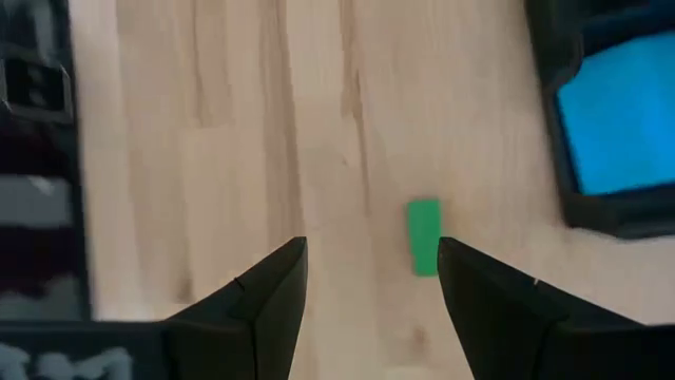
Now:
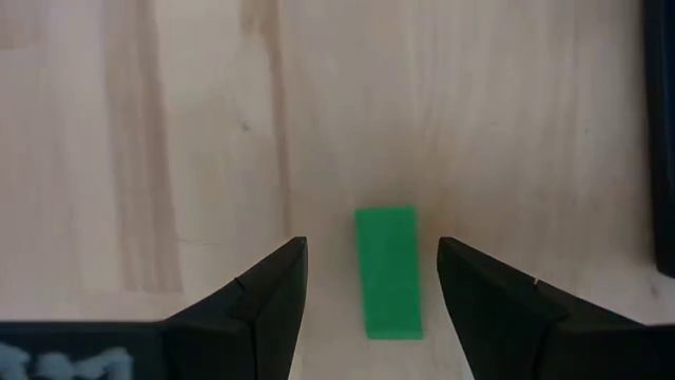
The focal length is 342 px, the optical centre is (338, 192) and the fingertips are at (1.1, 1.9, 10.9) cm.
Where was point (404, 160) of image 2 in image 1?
[430, 178]
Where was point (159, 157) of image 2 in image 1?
[294, 183]
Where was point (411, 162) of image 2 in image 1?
[434, 179]
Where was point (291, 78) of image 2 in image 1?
[369, 137]
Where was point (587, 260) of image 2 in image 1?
[530, 224]
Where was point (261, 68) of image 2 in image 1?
[352, 133]
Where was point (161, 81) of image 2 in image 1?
[296, 144]
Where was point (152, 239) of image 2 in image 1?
[289, 229]
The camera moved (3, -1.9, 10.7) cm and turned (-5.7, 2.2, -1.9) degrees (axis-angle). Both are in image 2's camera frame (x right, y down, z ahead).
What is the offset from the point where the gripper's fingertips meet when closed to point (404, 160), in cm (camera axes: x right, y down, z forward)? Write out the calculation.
Same point in image 1: (430, 178)
Lens distortion: small
Corrected for the turn = (430, 178) rotated by (5.7, -2.2, 1.9) degrees = (418, 147)
Disparity in x = 418 - 404 = 14 px
Pixels from centre = 418 - 338 = 80 px
Depth = (focal length × move right - pixels from centre × move ahead) / disparity = (342 × 3 - 80 × 10.7) / 14 = (1026 - 856) / 14 = 170 / 14 = 12.1 cm
Right of the camera = (x - centre x) × depth / focal length = (404 - 338) × 12.1 / 342 = 2.3 cm
Down from the camera = (y - centre y) × depth / focal length = (160 - 192) × 12.1 / 342 = -1.1 cm
From the fingertips = (right, down, depth) - fingertips = (2.3, -1.1, 12.1) - (1.1, 1.9, 10.9) = (1.2, -3.0, 1.2) cm
Is that point where the fingertips would close? no
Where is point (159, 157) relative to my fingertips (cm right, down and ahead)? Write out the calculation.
Same point in image 1: (294, 183)
Lens distortion: small
Corrected for the turn = (294, 183) rotated by (5.7, -2.2, 1.9) degrees = (281, 147)
Disparity in x = 281 - 159 = 122 px
Pixels from centre = 281 - 338 = -57 px
Depth = (focal length × move right - pixels from centre × move ahead) / disparity = (342 × 3 - (-57) × 10.7) / 122 = (1026 - (-609.9)) / 122 = 1635.9 / 122 = 13.4 cm
Right of the camera = (x - centre x) × depth / focal length = (159 - 338) × 13.4 / 342 = -7.0 cm
Down from the camera = (y - centre y) × depth / focal length = (157 - 192) × 13.4 / 342 = -1.4 cm
From the fingertips = (right, down, depth) - fingertips = (-7.0, -1.4, 13.4) - (1.1, 1.9, 10.9) = (-8.1, -3.3, 2.5) cm
Is that point where the fingertips would close? no
